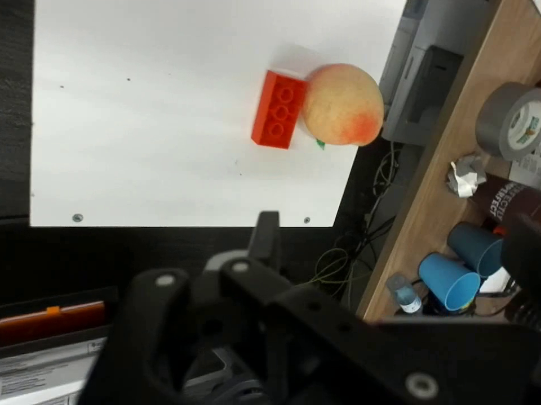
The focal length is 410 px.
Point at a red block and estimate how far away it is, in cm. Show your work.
Pixel: (283, 89)
Edges: (270, 146), (287, 76)
Size in the image = sqrt((287 - 270)^2 + (146 - 76)^2) = 72 px
Real size ≈ 6.4 cm
Distance = focal length * real size / size in the image = 410 * 6.4 / 72 = 36.4 cm
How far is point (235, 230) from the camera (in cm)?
137.1
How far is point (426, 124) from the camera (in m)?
1.219
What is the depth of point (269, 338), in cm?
9.6
